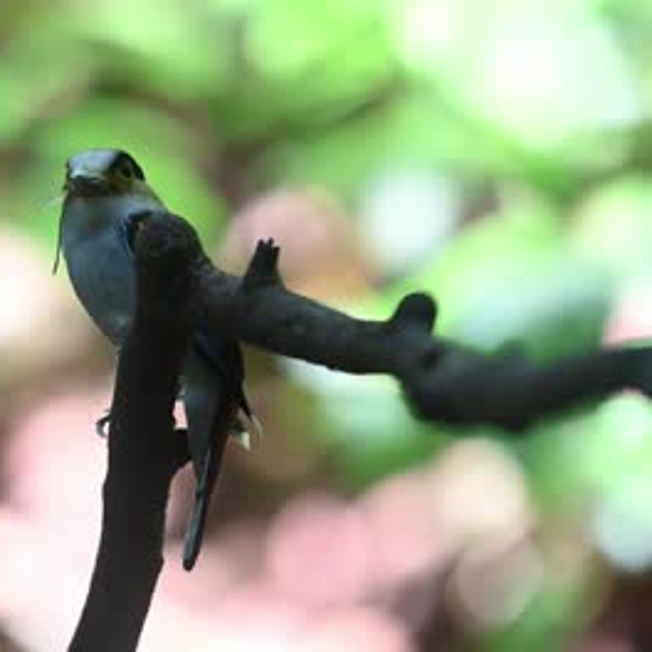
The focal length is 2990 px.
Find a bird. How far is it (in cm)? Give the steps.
Pixel: (114, 302)
Edge pixels: (75, 154), (198, 554)
Apparent size = √((198 − 75)² + (554 − 154)²) = 418 px
Actual size ≈ 15.5 cm
Depth = focal length × actual size ÷ apparent size = 2990 × 15.5 ÷ 418 = 110.9 cm
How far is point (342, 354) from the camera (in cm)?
87.5
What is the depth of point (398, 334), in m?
0.859
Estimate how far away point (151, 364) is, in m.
0.975
